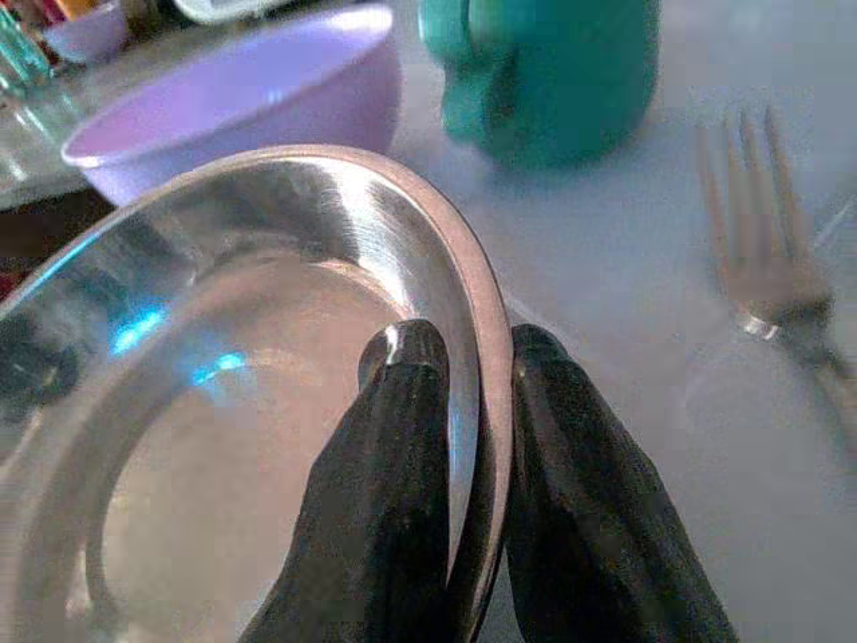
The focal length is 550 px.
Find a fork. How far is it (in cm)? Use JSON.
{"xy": [774, 284], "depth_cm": 12.9}
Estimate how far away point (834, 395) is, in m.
0.107
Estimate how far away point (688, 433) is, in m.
0.110
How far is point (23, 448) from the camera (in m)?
0.166
